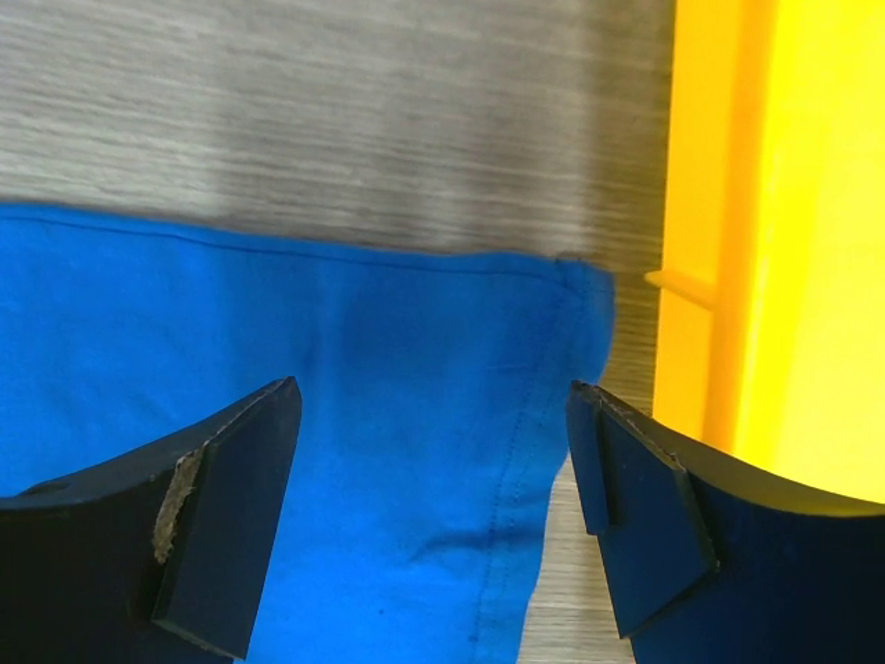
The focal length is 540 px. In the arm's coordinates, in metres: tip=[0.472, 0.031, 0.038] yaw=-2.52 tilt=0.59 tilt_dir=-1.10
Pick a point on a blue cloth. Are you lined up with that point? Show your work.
Blue cloth: pixel (434, 365)
Going straight down, the gripper lands at: (429, 371)
Error right in the picture: about 0.002 m
Error up in the picture: about 0.002 m
Picture right, in the arm's axes = (cos(yaw), sin(yaw)) = (cos(-2.52), sin(-2.52)) = (-0.813, -0.582)
Picture up, in the arm's axes = (-sin(yaw), cos(yaw)) = (0.582, -0.813)
Move = error right * picture right + error up * picture up = 0.002 * (-0.813, -0.582) + 0.002 * (0.582, -0.813) = (0.000, -0.003) m
Goal = tip + move = (0.472, 0.031) + (0.000, -0.003) = (0.472, 0.028) m
Length of the move = sqrt(0.000^2 + (-0.003)^2) = 0.003 m
Lined up (within 0.02 m)? 0.003 < 0.02, so yes
